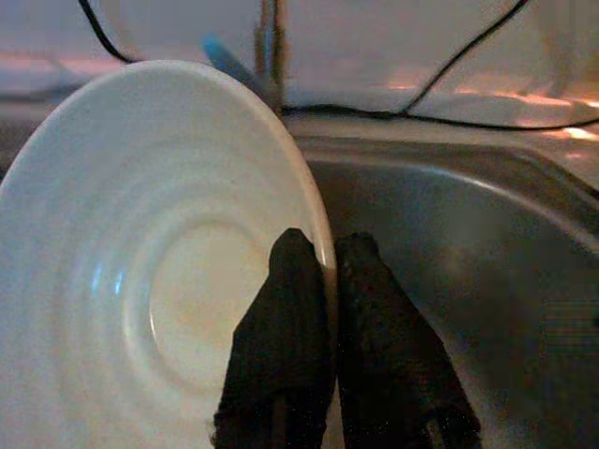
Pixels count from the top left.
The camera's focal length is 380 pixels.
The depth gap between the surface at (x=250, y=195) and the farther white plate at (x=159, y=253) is 1.1in.
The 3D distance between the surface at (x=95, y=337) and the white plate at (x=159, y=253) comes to 1.8in.
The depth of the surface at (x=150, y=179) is 6.0in.
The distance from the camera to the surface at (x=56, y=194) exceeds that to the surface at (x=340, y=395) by 3.3in.
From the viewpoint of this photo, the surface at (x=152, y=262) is 6.2in away.
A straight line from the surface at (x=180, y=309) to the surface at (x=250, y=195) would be 2.2in long.
